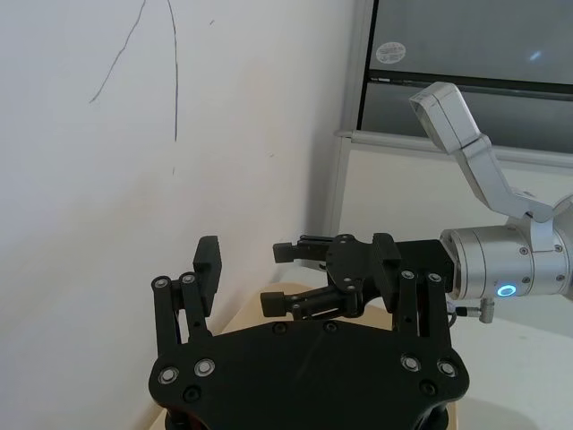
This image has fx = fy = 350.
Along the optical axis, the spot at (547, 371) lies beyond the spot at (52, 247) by 43.5 centimetres.
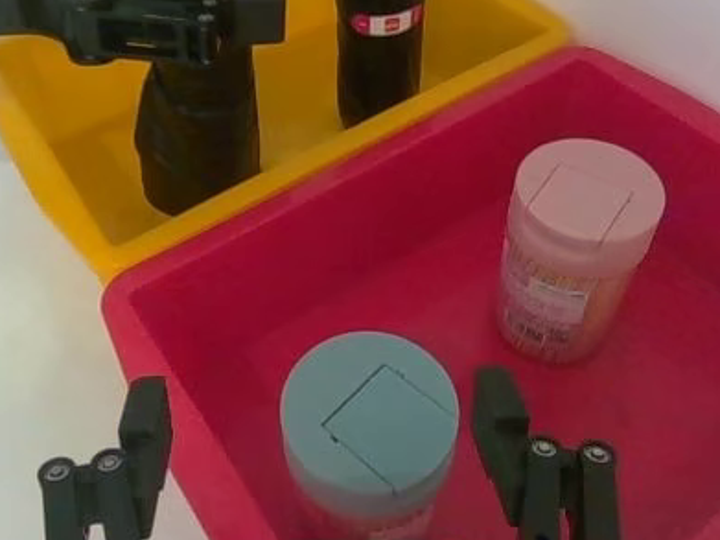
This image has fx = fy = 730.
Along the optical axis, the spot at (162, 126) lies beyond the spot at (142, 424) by 15.2 centimetres.
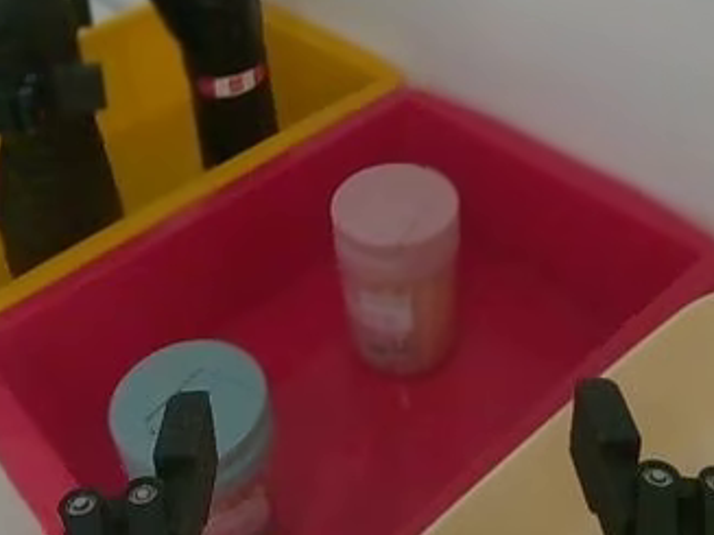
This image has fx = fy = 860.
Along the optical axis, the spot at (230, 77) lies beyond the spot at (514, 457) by 16.0 centimetres.
